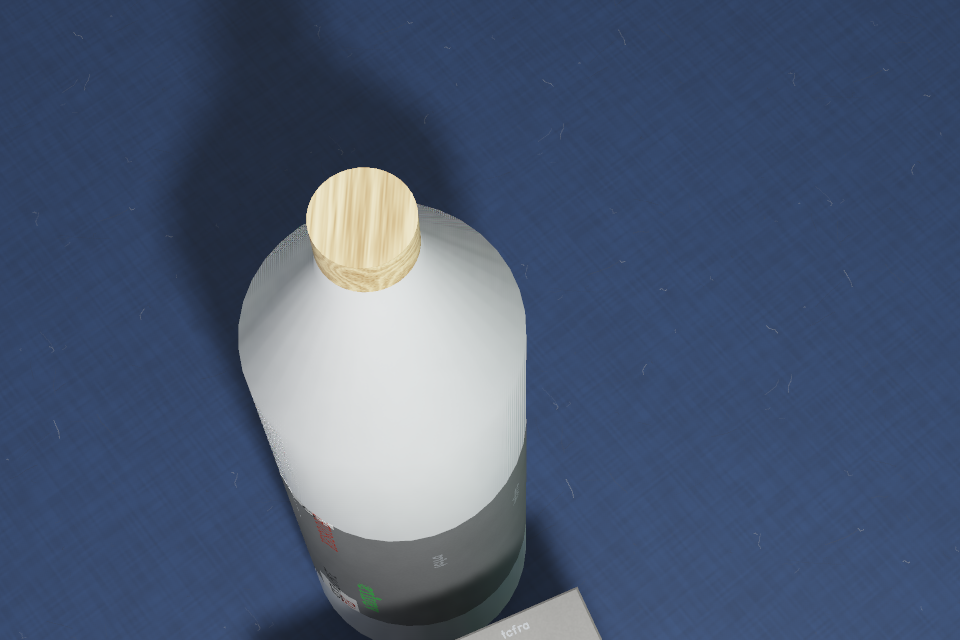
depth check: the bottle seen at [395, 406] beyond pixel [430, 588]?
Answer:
no
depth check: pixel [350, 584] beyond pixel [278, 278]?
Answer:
yes
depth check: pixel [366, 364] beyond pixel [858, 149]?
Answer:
no
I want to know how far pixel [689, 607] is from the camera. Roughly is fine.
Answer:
79 centimetres
